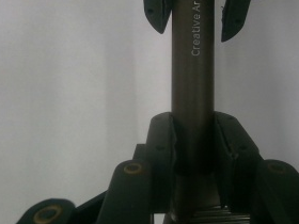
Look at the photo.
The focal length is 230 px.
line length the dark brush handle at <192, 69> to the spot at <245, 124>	10.4 cm
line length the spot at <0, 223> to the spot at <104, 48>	14.4 cm
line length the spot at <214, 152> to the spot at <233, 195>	1.8 cm
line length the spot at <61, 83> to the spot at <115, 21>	6.5 cm
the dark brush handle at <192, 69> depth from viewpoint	8.1 cm
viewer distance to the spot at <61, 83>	18.2 cm
